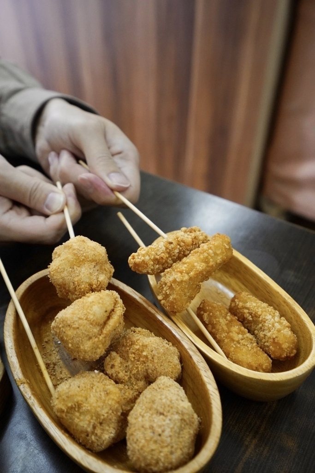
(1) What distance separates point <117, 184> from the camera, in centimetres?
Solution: 40.2 cm.
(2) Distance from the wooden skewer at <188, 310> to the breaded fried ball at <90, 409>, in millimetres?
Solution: 98 mm.
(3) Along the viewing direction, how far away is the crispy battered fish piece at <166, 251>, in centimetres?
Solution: 34.2 cm.
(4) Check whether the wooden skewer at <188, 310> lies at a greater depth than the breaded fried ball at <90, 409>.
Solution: Yes.
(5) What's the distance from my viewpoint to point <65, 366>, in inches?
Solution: 12.7 in.
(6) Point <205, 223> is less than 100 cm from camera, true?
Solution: Yes.
